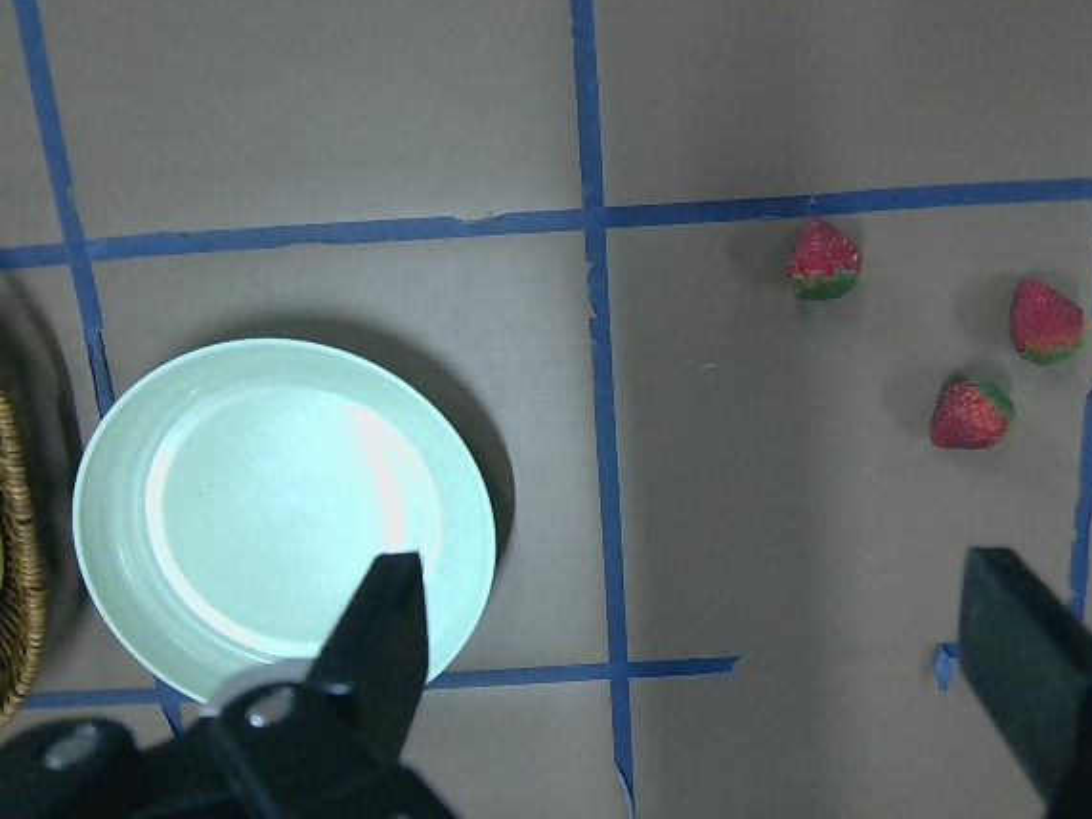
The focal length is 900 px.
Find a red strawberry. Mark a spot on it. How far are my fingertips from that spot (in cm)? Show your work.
Where the fingertips would meet: at (691, 574), depth ≈ 15.9 cm
Red strawberry: at (827, 263), depth ≈ 38.4 cm
Forward = object depth − fingertip depth = 38.4 − 15.9 = 22.5 cm
Right of the fingertips ≈ 7.4 cm
Down from the fingertips ≈ -7.9 cm
Total distance = √(forward² + right² + down²) = √(22.5² + 7.4² + (-7.9)²) = 25.0 cm
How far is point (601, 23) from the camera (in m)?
0.385
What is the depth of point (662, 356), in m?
0.423
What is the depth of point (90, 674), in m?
0.462
